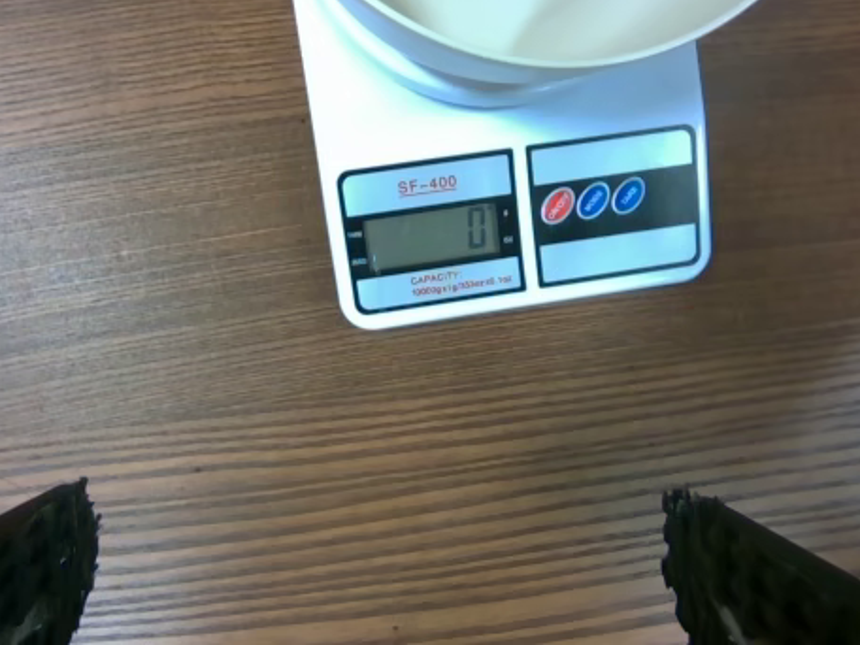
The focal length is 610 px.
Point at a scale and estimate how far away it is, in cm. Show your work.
Location: (515, 202)
Opposite edges: (317, 150), (700, 93)
Size in pixels = sqrt((700 - 317)^2 + (150 - 93)^2) = 387 px
Physical size ≈ 15.0 cm
Depth = focal length * physical size / size in pixels = 610 * 15.0 / 387 = 23.6 cm
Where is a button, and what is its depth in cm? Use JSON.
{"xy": [628, 195], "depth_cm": 24.0}
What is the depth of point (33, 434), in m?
0.251
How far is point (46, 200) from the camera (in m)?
0.246
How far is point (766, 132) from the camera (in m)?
0.263
